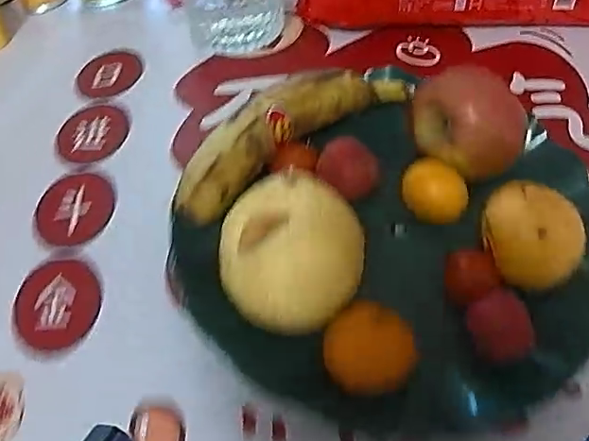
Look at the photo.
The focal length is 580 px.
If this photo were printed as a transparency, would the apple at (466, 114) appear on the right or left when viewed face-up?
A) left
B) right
B)
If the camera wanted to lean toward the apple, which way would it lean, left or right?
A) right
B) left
A)
